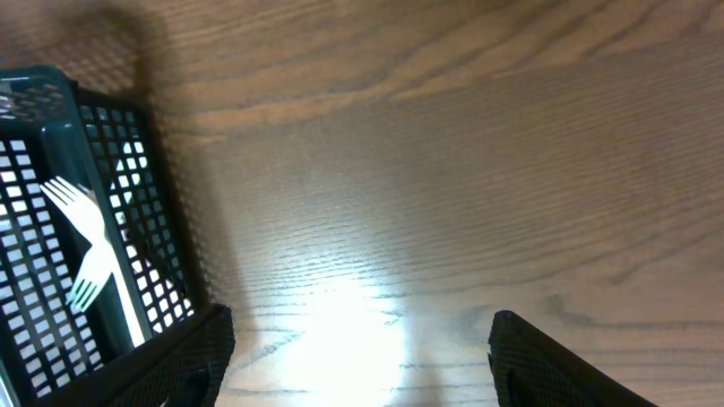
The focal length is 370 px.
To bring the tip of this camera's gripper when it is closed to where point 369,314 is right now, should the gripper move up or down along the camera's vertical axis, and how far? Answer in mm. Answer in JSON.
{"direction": "down", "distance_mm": 64}

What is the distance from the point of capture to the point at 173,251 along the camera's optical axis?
307 millimetres

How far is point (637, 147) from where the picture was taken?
272 millimetres

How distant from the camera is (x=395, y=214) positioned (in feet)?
0.991

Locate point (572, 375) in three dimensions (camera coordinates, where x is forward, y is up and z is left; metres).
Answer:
(0.063, -0.030, -0.037)

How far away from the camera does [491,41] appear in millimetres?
270

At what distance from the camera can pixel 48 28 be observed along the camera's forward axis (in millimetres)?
305

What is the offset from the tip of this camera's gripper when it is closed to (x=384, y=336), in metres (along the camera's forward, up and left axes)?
(0.228, -0.084, -0.023)

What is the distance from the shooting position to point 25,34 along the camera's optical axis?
308mm

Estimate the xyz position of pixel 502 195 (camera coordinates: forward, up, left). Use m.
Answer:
(0.290, 0.005, -0.114)

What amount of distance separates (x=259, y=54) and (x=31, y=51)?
0.662 feet

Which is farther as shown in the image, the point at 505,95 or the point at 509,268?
the point at 509,268

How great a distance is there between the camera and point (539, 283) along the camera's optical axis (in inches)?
11.78

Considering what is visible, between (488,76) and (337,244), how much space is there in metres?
0.178

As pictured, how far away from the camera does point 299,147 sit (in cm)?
30.0

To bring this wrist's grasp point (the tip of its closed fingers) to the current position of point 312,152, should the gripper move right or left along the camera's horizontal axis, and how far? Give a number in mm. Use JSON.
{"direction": "left", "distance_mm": 37}

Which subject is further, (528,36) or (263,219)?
(263,219)

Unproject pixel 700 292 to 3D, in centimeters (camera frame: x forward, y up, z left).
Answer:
(28.7, -7.1, -26.9)

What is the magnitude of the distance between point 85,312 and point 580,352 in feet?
1.427

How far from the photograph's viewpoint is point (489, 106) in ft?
0.915

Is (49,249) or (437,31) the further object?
(49,249)

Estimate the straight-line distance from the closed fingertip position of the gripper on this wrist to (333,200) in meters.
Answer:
0.215

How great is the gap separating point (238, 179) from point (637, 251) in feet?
1.075

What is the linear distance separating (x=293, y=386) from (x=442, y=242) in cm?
19.5

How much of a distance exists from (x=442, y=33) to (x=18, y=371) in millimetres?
405
